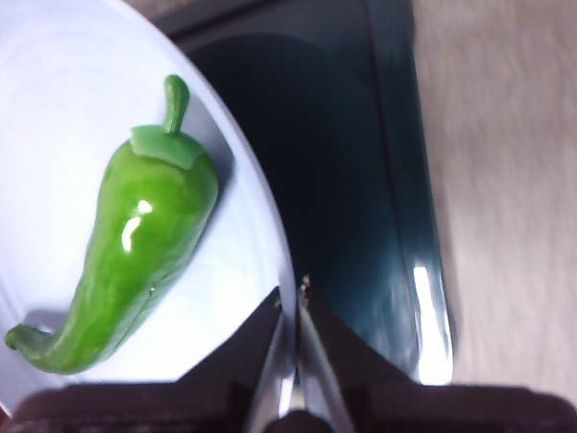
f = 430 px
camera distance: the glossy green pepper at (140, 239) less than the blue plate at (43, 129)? Yep
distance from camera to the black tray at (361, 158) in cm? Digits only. 15.8
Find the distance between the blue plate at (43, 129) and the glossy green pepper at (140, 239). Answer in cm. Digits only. 7.4
